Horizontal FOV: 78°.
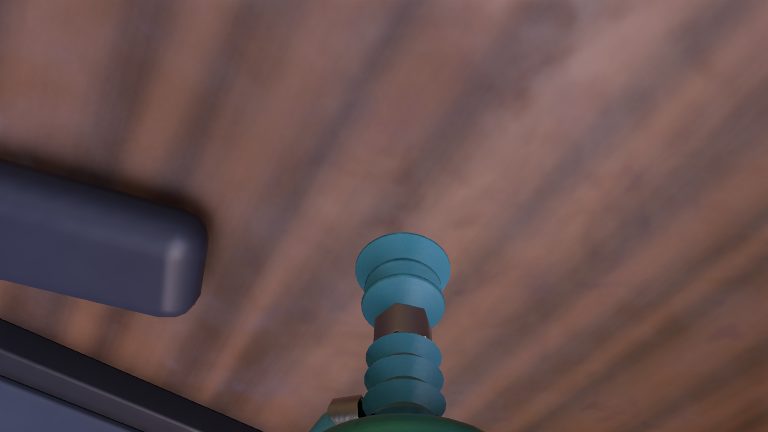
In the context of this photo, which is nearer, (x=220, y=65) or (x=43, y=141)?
(x=220, y=65)

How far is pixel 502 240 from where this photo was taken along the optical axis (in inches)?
8.95

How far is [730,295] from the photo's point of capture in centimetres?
24.3

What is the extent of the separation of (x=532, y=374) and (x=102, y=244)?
237mm

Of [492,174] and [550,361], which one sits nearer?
[492,174]

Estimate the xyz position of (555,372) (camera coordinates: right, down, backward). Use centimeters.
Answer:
(10.2, 9.3, -28.0)

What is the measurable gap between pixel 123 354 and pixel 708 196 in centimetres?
32.1

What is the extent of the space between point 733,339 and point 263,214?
0.859 ft

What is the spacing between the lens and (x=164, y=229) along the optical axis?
20.0 cm

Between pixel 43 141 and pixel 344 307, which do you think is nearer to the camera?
pixel 43 141

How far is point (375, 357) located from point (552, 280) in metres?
0.168

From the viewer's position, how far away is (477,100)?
190 mm

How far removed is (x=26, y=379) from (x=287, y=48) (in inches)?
9.62

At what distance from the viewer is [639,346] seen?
265 millimetres

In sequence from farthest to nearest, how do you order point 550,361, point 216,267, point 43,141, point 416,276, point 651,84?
1. point 550,361
2. point 216,267
3. point 43,141
4. point 651,84
5. point 416,276

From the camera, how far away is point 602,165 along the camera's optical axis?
0.204m

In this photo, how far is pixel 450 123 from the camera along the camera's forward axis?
195 mm

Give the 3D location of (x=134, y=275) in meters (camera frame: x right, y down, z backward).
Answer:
(-0.109, 0.026, -0.206)

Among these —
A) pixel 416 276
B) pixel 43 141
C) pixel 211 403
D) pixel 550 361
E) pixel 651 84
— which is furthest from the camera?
pixel 211 403

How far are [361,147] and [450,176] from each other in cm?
4.1

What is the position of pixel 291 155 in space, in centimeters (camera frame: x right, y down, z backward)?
(-4.0, -2.6, -20.5)

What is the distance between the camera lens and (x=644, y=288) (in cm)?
24.2

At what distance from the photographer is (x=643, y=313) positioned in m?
0.251
